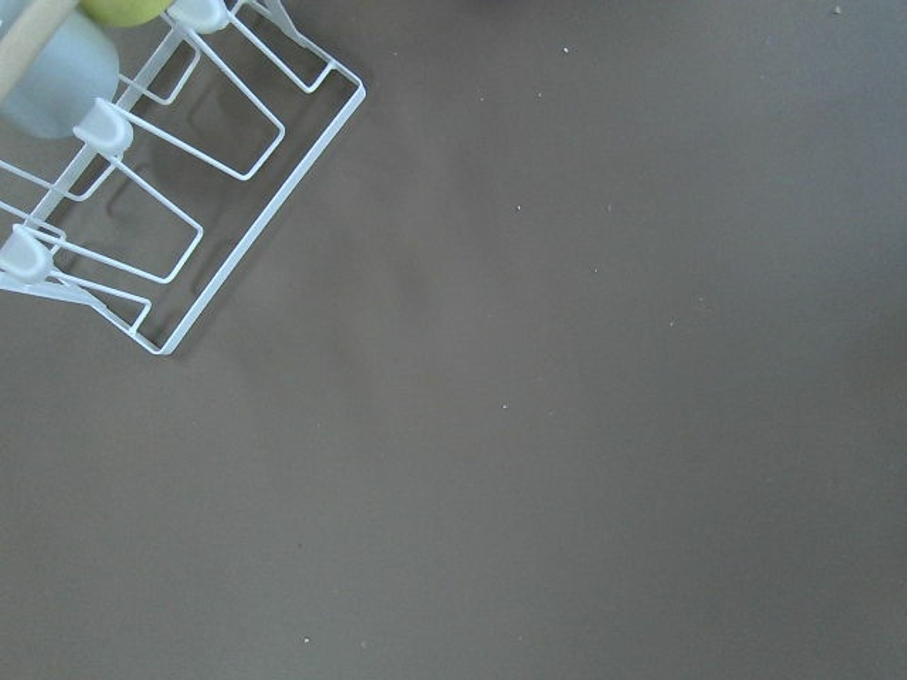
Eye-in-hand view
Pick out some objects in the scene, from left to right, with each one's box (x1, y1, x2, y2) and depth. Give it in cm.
1. white wire rack: [0, 0, 366, 354]; 29.0 cm
2. light blue cup: [0, 0, 119, 139]; 34.5 cm
3. wooden stick: [0, 0, 78, 103]; 27.8 cm

